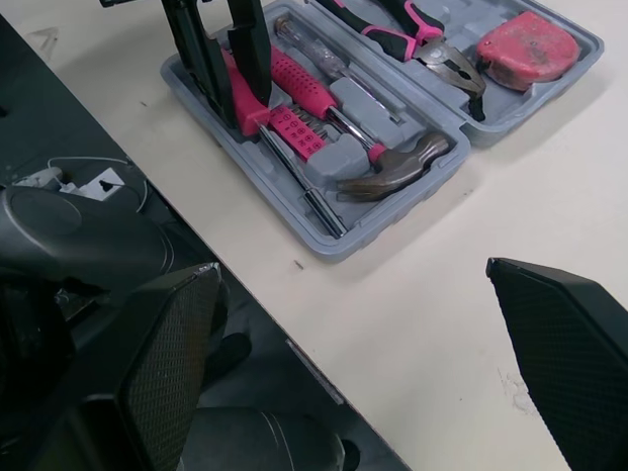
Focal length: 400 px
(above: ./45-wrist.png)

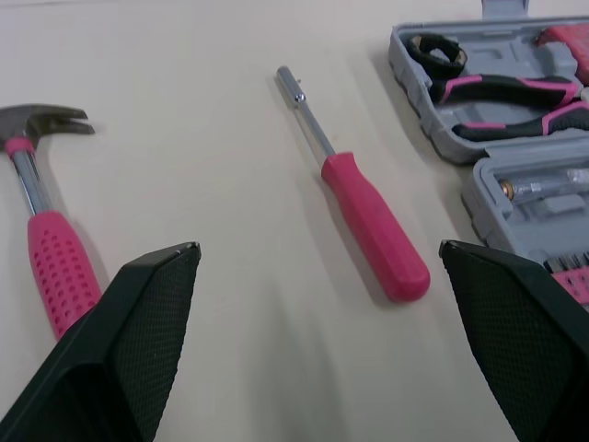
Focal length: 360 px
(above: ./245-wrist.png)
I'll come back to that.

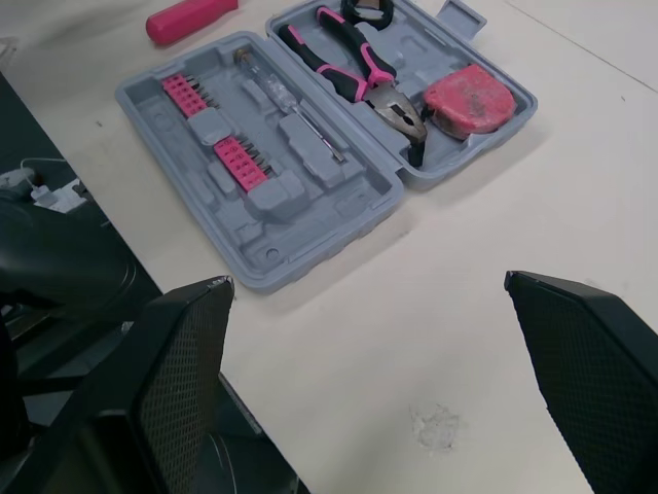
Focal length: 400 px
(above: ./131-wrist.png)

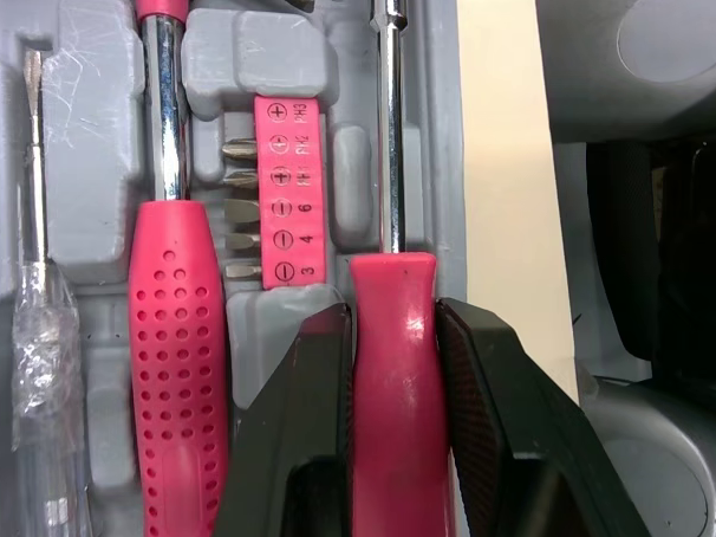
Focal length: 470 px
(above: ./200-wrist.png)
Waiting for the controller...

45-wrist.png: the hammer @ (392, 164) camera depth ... 0.249 m
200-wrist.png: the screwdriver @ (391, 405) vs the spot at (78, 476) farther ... the spot at (78, 476)
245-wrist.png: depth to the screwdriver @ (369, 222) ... 0.184 m
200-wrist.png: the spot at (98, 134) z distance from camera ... 0.113 m
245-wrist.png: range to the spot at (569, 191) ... 0.215 m
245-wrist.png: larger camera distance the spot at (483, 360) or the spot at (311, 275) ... the spot at (311, 275)
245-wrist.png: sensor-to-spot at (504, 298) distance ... 0.073 m
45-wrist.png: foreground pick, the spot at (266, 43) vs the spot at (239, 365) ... the spot at (266, 43)
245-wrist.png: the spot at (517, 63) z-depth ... 0.272 m
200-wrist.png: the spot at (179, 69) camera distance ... 0.118 m
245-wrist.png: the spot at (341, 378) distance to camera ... 0.167 m
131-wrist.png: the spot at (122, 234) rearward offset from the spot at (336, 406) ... 0.047 m
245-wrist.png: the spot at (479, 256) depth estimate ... 0.084 m
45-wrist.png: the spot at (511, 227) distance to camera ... 0.241 m
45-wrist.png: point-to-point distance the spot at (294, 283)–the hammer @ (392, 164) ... 0.096 m
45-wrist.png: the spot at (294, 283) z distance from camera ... 0.235 m
